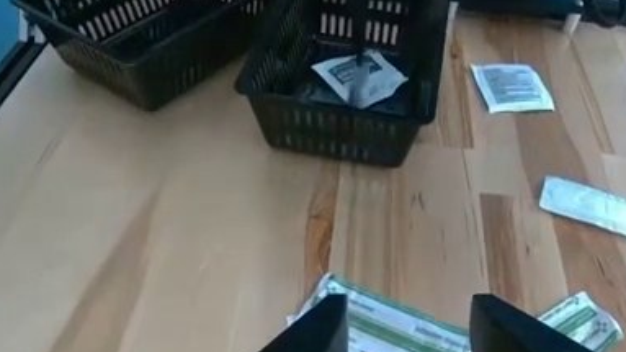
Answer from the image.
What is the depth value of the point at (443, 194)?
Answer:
32.4 centimeters or so.
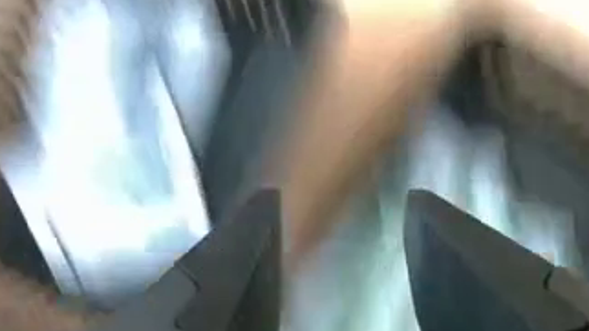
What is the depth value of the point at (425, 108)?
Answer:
20.8 centimeters or so.
